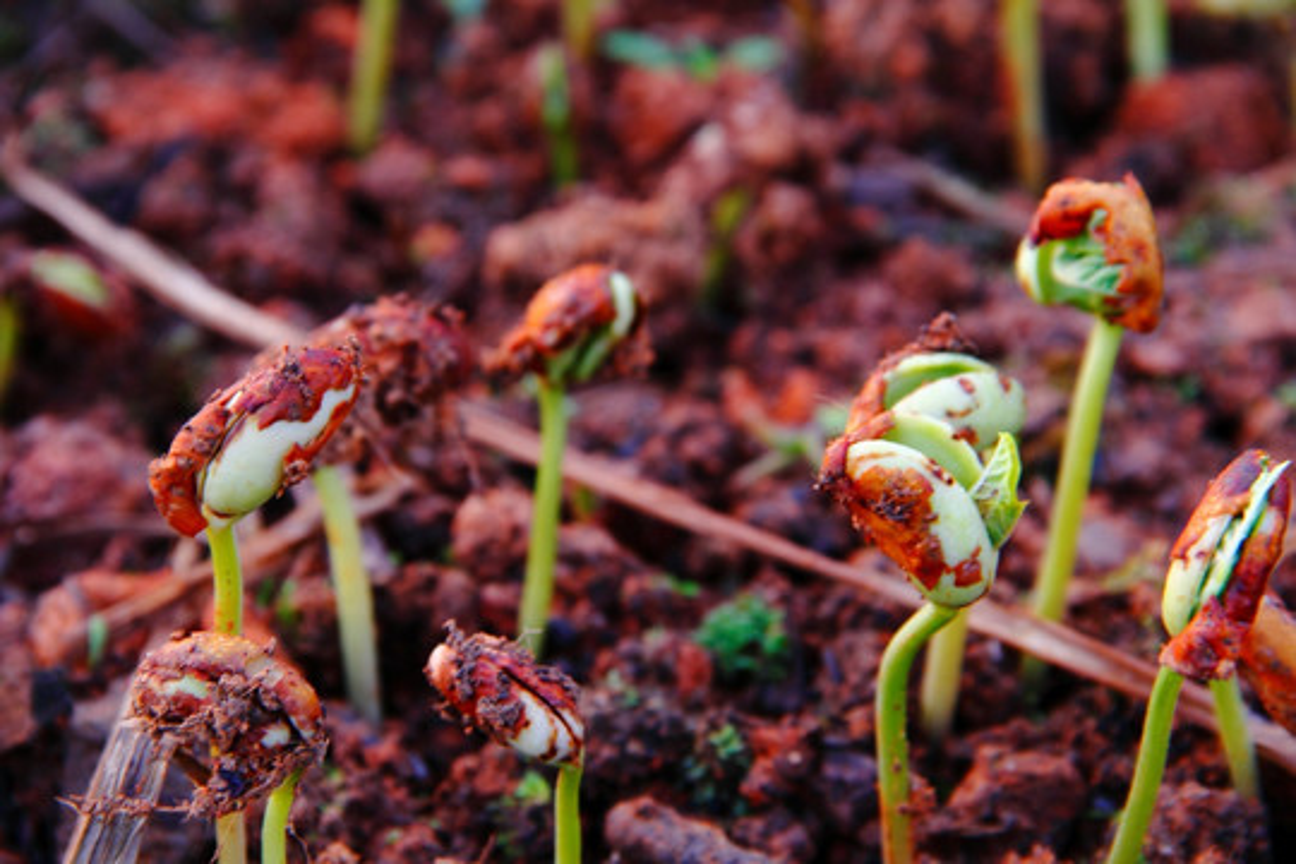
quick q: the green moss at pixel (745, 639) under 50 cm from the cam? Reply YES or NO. YES.
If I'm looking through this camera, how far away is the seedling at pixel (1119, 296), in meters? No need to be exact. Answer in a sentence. The distance from the camera to the seedling at pixel (1119, 296) is 0.18 m.
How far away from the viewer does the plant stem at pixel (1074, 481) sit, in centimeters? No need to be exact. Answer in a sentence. The distance between the lens and the plant stem at pixel (1074, 481) is 20 cm.
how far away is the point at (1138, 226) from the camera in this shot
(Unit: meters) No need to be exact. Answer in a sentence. The z-distance from the camera to the point at (1138, 226) is 0.18 m.
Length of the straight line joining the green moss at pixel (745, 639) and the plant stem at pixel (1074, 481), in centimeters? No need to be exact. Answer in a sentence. The estimated distance from the plant stem at pixel (1074, 481) to the green moss at pixel (745, 639) is 4 cm.
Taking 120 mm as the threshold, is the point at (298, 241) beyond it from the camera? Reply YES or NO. YES.
